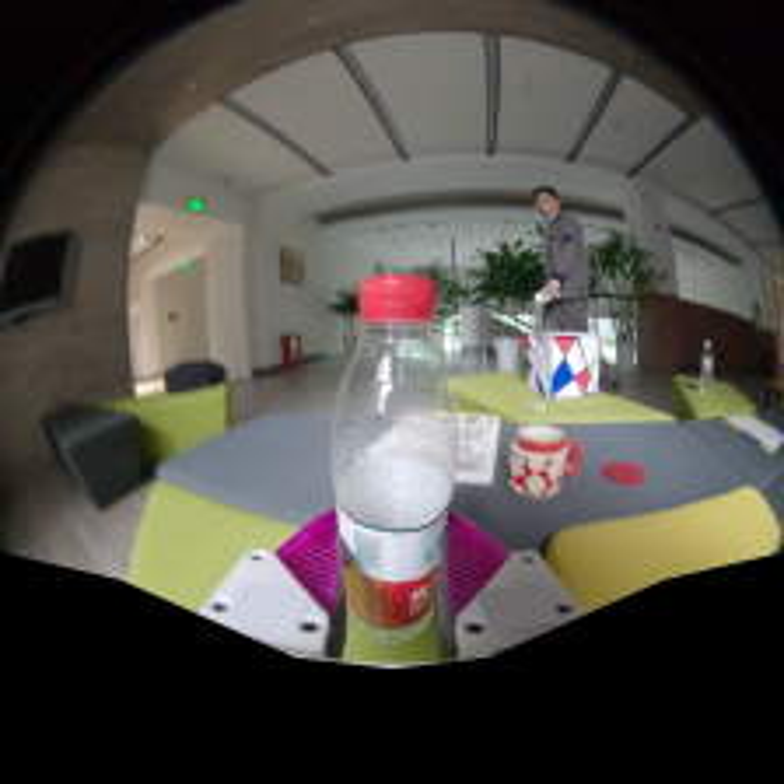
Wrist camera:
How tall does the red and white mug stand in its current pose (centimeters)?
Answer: 8.8
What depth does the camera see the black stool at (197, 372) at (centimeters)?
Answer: 143.6
